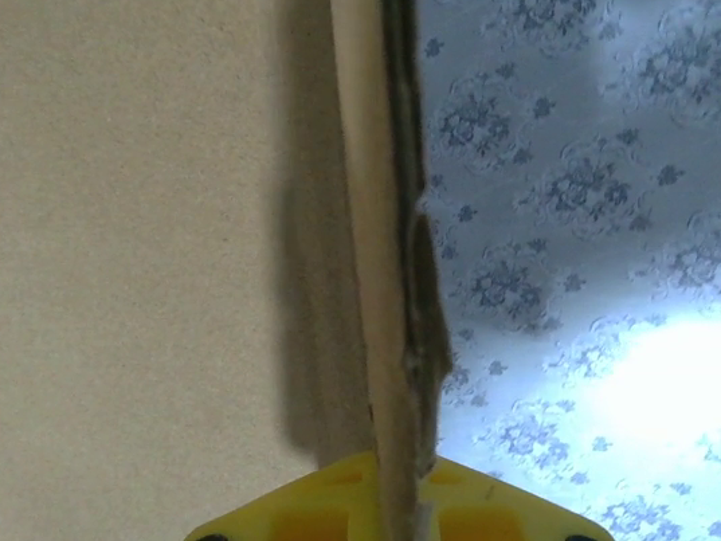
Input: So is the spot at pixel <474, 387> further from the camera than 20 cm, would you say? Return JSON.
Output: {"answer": true}
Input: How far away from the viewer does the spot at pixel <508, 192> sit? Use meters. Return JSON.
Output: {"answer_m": 0.352}
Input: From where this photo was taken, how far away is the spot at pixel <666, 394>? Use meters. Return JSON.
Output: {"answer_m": 0.324}
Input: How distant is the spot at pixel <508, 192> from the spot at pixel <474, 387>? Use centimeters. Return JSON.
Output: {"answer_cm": 14.9}
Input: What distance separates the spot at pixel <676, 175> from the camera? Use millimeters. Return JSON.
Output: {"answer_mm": 299}
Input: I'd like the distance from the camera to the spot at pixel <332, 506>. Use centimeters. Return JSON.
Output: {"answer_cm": 7.3}
